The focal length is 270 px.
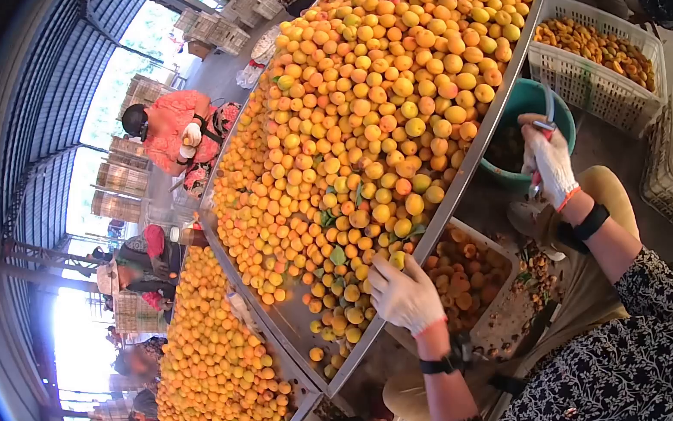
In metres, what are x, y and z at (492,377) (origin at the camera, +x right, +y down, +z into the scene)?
(0.312, 0.343, 0.391)

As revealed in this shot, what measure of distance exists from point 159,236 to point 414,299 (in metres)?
1.437

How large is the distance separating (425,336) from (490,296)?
28.4 cm

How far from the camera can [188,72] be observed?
4.368 metres

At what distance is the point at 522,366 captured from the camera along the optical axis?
1.078ft

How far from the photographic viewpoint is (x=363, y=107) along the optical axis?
557mm

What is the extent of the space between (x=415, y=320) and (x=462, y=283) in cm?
25.6

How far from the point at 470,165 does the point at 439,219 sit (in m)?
0.117

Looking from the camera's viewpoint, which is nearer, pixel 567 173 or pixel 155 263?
pixel 567 173

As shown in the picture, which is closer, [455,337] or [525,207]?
[455,337]

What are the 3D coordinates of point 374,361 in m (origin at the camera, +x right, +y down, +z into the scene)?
(0.135, 0.584, 0.900)

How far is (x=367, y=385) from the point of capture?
88.7cm

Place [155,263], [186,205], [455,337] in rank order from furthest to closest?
[186,205] > [155,263] > [455,337]

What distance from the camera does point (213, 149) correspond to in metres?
1.330

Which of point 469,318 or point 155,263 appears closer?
point 469,318

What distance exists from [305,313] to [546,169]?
647 mm

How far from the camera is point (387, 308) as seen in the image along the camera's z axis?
0.396m

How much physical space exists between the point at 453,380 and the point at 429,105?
49.9cm

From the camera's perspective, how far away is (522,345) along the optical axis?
605 mm

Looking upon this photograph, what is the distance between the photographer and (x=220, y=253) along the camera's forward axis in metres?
0.890

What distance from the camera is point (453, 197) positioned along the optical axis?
0.445 m

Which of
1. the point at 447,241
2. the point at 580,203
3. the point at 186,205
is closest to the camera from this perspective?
the point at 580,203

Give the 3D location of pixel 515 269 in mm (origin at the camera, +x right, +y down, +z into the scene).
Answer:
(407, 132, 493)
